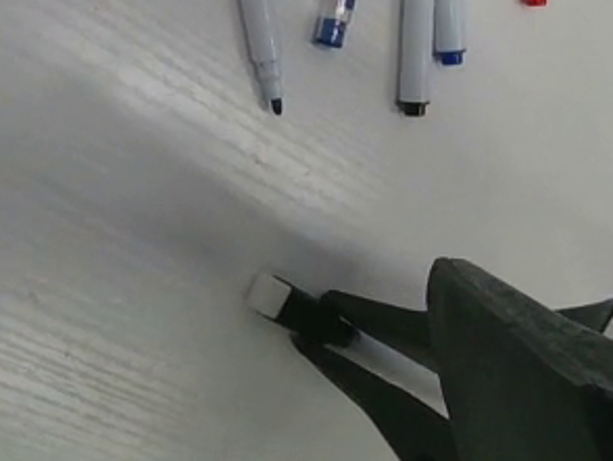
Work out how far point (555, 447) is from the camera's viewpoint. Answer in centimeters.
9.8 centimeters

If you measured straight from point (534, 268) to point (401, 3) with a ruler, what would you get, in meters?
0.126 meters

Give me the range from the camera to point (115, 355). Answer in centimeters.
23.5 centimeters

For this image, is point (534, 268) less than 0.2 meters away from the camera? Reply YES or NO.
NO

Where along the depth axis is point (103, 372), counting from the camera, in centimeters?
23.4 centimeters

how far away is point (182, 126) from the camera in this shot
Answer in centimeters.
22.9 centimeters

